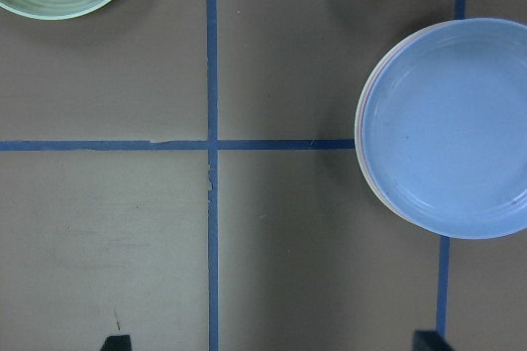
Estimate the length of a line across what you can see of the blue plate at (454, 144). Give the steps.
Real size: about 20.0 cm
Opposite edges: (452, 22), (452, 236)
Size in the image = 236 - 22 = 214 px
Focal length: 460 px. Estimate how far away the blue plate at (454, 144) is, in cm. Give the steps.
Distance from the camera = focal length * real size / size in the image = 460 * 20.0 / 214 = 43.0 cm
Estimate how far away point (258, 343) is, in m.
0.50
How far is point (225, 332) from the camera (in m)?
0.50
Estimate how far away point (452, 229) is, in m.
0.44
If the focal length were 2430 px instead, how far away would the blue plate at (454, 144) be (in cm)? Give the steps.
Distance from the camera = focal length * real size / size in the image = 2430 * 20.0 / 214 = 227.1 cm
